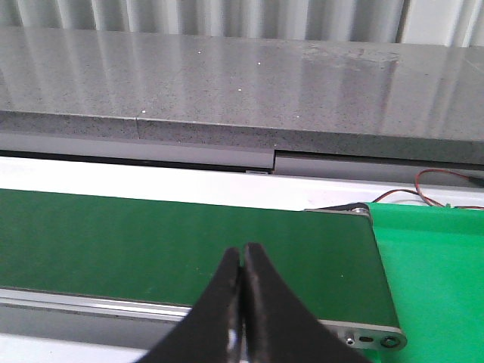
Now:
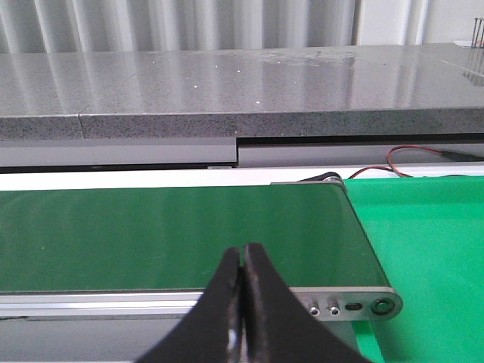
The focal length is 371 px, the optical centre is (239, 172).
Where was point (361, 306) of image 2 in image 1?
[372, 339]
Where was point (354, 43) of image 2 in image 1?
[399, 39]
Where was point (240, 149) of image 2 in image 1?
[277, 157]
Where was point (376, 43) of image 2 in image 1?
[422, 42]
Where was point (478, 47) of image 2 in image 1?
out of view
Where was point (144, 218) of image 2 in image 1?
[196, 235]
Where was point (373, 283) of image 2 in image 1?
[384, 322]
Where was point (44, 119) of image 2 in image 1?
[106, 119]
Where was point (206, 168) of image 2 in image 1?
[243, 172]
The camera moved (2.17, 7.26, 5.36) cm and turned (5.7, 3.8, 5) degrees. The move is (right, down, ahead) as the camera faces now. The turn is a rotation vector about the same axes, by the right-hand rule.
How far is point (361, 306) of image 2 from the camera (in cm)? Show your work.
In image 1: (372, 339)
Lens distortion: small
Corrected for the turn = (372, 339) rotated by (-5.7, -3.8, -5) degrees = (367, 369)
Parallax in y = 369 - 306 = 63 px
Pixels from centre = 369 - 172 = 197 px
Depth = (focal length · move down - pixels from centre · move ahead) / parallax = (371 · 7.26 - 197 · 5.36) / 63 = (2693.46 - 1055.92) / 63 = 1637.54 / 63 = 26.0 cm
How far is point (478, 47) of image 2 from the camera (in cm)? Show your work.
In image 1: out of view, so can't triangulate
Depth by eye ≈ 101.2 cm
